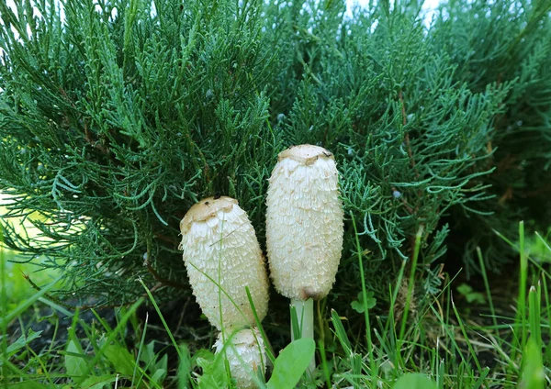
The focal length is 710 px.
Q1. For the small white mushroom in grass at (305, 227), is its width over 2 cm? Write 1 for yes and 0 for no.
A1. 1

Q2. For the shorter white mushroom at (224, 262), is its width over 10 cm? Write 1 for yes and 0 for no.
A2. 0

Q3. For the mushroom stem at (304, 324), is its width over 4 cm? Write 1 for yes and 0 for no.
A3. 0

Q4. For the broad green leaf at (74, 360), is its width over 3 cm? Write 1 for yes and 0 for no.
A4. 0

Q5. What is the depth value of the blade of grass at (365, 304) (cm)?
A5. 52.2

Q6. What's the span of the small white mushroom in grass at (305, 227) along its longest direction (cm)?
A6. 16.9

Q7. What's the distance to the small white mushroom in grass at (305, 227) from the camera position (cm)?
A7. 52.3

